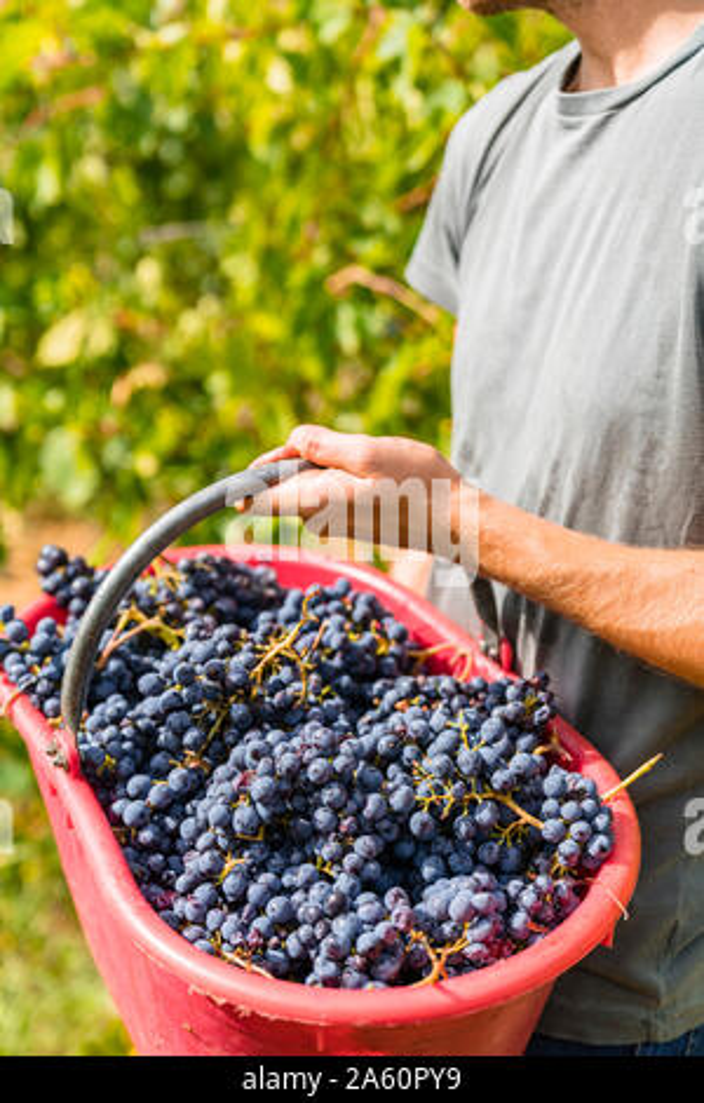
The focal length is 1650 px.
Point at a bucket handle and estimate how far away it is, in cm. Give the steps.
Position in the image: (144, 559)
Edge pixels: (62, 714), (280, 461)
Size in the image = sqrt((280 - 62)^2 + (714 - 461)^2) = 334 px
Real size ≈ 27.0 cm
Distance from the camera = focal length * real size / size in the image = 1650 * 27.0 / 334 = 133.4 cm
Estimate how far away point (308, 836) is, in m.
1.356
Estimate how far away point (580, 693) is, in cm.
159.9
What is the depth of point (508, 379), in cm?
165.3
